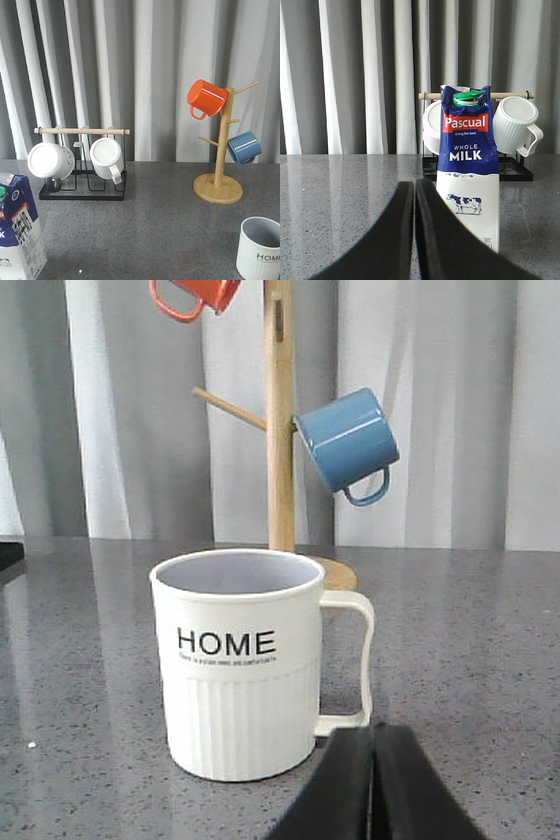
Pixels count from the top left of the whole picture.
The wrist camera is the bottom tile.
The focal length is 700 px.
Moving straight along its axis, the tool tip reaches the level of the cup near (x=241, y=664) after 6.9 in.
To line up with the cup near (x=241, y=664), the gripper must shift left.
